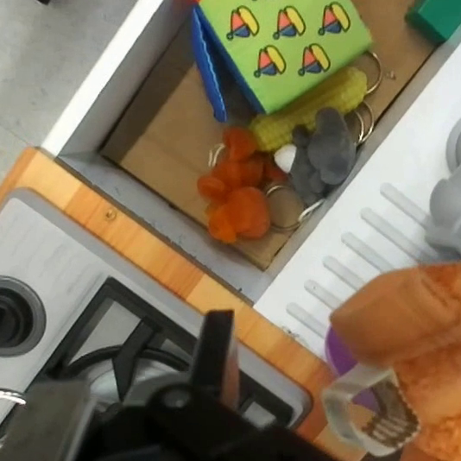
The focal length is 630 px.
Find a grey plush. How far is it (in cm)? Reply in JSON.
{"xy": [325, 150], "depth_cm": 39.8}
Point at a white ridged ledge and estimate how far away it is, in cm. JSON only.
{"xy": [414, 147], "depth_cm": 35.1}
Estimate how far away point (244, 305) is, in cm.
36.4
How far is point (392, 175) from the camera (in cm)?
35.4
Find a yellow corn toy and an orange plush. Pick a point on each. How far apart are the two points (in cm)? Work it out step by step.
Yellow corn toy: pixel (312, 110), depth ≈ 40.6 cm
Orange plush: pixel (238, 191), depth ≈ 41.1 cm
Offset in the image plane ≈ 7.0 cm
Depth offset = 41.1 - 40.6 = 0.5 cm
Straight-line distance = √(offset in the image plane² + depth offset²) = √(7.0² + 0.5²) = 7.0 cm
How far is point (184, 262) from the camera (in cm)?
36.2
